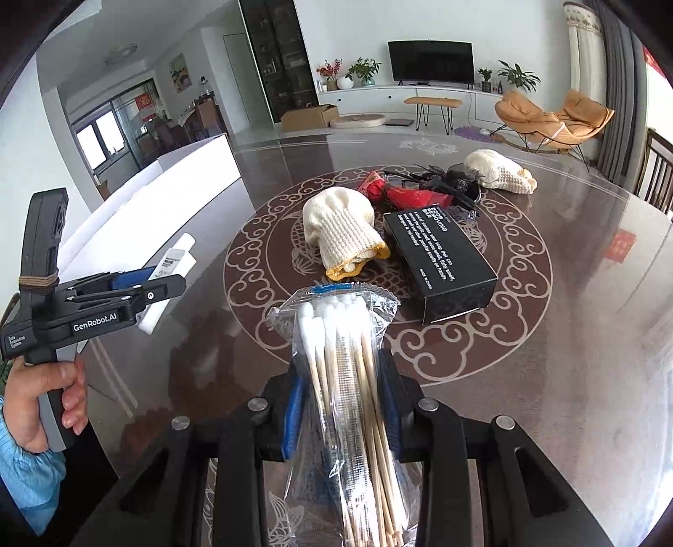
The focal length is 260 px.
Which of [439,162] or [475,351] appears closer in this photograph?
[475,351]

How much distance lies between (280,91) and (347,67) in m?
1.00

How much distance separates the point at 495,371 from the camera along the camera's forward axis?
0.499 feet

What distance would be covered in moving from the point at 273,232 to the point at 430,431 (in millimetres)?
286

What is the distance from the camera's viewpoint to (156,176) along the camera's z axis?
524 millimetres

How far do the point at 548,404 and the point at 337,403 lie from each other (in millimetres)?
152

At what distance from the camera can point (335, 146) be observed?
49.4cm

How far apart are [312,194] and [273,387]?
12.43 inches

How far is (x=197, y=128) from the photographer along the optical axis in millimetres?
3158

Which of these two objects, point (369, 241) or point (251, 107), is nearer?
point (369, 241)

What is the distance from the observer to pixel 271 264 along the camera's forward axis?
0.875 feet

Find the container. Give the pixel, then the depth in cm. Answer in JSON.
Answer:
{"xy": [184, 180], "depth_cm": 36.4}

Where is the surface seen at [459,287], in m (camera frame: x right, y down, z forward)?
(0.079, -0.001, 0.161)

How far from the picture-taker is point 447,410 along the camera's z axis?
7.2cm

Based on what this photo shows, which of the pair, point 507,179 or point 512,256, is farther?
point 507,179

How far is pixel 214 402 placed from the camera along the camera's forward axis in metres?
0.17

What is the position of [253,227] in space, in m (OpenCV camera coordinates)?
(-0.118, -0.083, 0.326)

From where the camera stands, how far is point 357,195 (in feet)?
0.82
